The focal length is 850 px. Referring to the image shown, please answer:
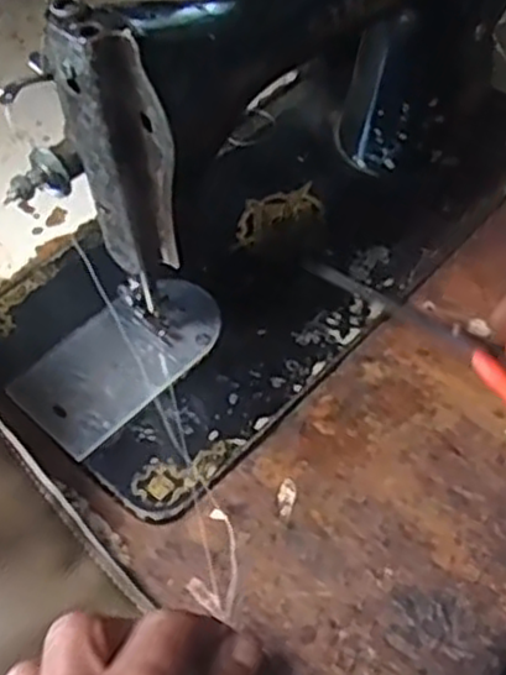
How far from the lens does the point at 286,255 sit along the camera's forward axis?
0.496 metres

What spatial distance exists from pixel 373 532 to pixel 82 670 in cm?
15.0

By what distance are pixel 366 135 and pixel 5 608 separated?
0.336m

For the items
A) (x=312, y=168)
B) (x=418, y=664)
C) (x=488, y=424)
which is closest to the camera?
(x=418, y=664)

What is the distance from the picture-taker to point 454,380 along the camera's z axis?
0.444 m

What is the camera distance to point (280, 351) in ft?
1.513

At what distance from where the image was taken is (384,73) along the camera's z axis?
494 millimetres

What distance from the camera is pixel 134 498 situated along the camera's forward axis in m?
0.418

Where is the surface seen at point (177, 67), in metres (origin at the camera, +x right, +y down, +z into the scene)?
(-0.030, -0.109, 0.339)

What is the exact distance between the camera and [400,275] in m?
0.491

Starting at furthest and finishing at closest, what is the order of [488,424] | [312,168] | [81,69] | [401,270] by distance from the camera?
1. [312,168]
2. [401,270]
3. [488,424]
4. [81,69]

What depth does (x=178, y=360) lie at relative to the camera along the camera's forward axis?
1.514ft

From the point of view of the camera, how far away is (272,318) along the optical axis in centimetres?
47.4

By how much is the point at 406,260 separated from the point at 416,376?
81mm

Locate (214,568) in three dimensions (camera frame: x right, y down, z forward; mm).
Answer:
(-17, 104, 394)

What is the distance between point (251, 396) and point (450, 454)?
0.105 metres

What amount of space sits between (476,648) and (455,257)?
0.731ft

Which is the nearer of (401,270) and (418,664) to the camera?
(418,664)

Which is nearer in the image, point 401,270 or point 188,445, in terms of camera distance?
point 188,445

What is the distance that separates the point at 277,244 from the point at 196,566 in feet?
0.650

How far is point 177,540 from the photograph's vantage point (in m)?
0.403

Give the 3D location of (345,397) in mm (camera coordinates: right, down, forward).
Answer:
(49, 31, 444)

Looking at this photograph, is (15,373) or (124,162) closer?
(124,162)
